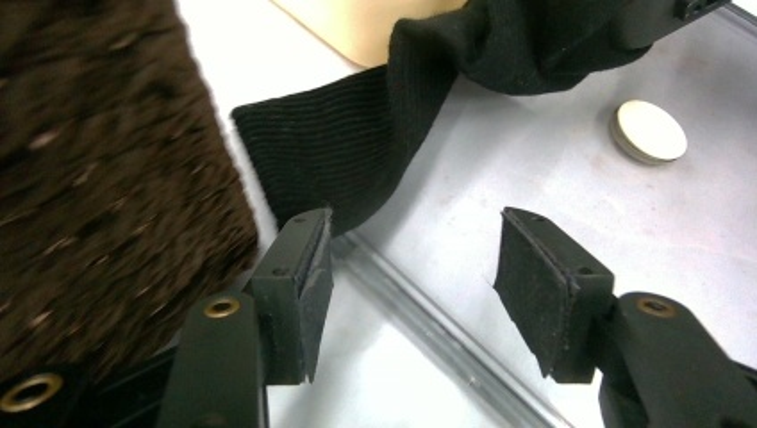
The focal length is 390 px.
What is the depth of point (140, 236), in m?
0.077
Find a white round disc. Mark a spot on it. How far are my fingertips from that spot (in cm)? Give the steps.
Where the fingertips would meet: at (412, 239), depth ≈ 11.4 cm
White round disc: at (650, 134), depth ≈ 18.3 cm
Ahead = object depth − fingertip depth = 18.3 − 11.4 = 6.9 cm
Right of the fingertips ≈ 11.9 cm
Down from the fingertips ≈ -4.5 cm
Distance = √(ahead² + right² + down²) = √(6.9² + 11.9² + (-4.5)²) = 14.5 cm
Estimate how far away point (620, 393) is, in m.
0.062
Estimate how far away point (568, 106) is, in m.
0.192
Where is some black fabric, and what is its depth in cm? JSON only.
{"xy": [332, 138], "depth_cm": 15.1}
